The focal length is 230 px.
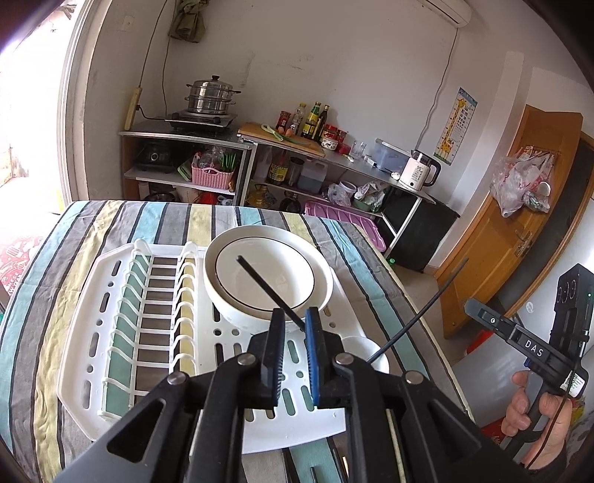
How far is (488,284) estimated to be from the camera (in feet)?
3.630

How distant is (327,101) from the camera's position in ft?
3.979

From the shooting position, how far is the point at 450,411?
46 millimetres

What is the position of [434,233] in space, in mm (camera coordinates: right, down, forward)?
(1196, -186, 1674)

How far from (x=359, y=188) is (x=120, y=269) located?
4.944ft

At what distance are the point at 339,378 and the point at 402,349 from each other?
31.4 centimetres

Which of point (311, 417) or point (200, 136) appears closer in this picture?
point (311, 417)

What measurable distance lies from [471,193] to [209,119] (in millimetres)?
1989

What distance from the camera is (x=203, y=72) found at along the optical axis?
100.3cm

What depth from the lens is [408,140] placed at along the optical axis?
1.371 metres

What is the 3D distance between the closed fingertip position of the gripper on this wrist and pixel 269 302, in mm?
105

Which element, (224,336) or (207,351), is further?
(224,336)

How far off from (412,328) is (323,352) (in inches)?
14.06

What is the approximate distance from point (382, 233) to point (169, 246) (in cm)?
150.7

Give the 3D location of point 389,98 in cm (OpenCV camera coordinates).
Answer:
(64.9, -106.1, 118.0)

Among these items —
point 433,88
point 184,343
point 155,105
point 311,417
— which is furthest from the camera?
point 433,88

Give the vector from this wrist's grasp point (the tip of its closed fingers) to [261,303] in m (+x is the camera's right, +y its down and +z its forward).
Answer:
(-0.032, 0.014, 0.096)

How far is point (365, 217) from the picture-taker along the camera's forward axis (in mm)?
1595

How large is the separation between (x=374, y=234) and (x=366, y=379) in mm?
1485

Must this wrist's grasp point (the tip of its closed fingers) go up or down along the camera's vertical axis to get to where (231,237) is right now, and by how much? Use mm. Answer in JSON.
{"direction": "up", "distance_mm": 57}

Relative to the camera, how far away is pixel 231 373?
7.0cm

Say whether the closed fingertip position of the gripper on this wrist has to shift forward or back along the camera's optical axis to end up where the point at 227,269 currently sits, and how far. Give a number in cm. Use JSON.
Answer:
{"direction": "forward", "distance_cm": 12.1}

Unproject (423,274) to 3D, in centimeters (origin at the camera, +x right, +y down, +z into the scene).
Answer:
(124.2, 18.1, 192.4)

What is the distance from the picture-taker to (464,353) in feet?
4.129

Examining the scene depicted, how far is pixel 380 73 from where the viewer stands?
1.068 m

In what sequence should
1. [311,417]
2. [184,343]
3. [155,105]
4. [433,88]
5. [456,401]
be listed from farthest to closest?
[433,88], [155,105], [456,401], [184,343], [311,417]
